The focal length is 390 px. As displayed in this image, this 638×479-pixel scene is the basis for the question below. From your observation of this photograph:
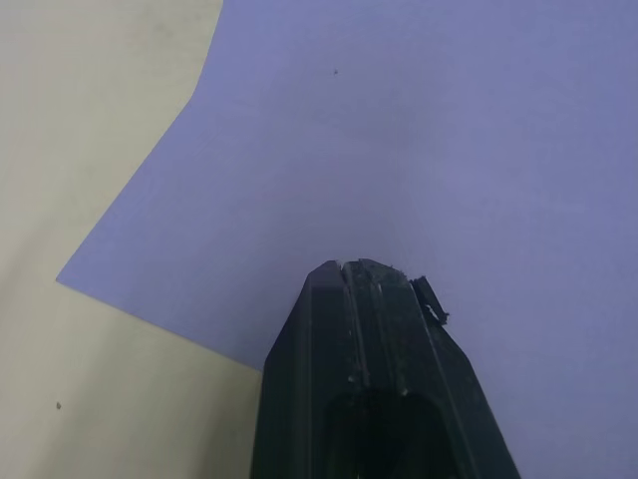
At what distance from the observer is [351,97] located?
11.8cm

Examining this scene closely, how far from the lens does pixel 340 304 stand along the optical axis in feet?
0.226

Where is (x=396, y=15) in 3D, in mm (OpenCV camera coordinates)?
(26, -74, 129)

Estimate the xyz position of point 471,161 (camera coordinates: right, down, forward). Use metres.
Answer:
(0.042, -0.021, 0.107)

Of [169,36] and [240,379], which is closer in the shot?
[240,379]

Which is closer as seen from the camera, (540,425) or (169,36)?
(540,425)

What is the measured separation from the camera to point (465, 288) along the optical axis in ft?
0.307

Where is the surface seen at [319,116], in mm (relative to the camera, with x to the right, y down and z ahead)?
(0, -36, 116)

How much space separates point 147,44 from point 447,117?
0.331 feet

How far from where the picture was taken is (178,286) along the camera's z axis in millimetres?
96

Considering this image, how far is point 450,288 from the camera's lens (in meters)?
0.094

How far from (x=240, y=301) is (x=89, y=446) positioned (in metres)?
0.044

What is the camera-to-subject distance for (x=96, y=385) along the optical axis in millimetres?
88

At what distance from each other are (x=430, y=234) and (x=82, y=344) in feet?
0.290

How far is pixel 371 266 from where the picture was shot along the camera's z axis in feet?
0.268

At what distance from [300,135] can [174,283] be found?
0.054 meters

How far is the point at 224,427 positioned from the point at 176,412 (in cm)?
1.1

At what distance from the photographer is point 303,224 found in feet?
0.335

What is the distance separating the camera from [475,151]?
10.8 centimetres

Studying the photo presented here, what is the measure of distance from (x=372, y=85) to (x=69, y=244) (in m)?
0.096

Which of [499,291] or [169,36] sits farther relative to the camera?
[169,36]
